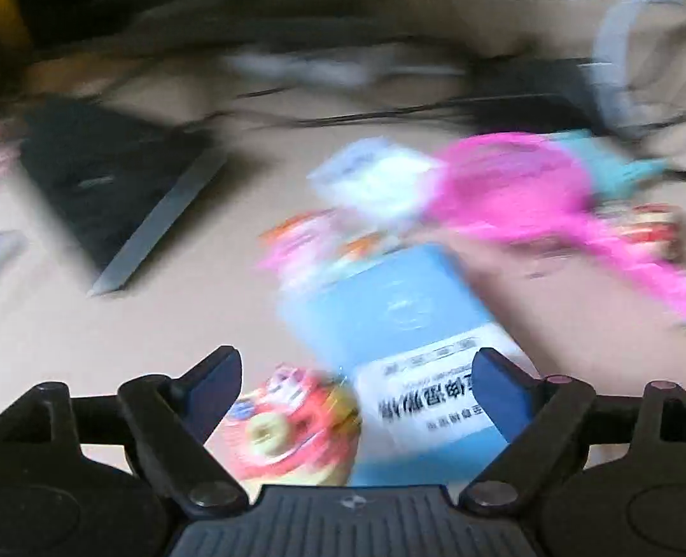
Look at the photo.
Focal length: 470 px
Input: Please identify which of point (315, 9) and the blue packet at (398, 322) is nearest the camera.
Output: The blue packet at (398, 322)
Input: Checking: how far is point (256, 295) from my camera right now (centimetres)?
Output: Approx. 26 centimetres
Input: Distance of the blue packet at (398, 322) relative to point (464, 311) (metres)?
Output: Approx. 0.03 metres
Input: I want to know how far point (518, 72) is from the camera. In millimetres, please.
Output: Approx. 281 millimetres
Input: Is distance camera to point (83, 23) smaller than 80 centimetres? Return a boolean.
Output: True
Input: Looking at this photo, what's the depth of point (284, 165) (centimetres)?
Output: Approx. 33 centimetres
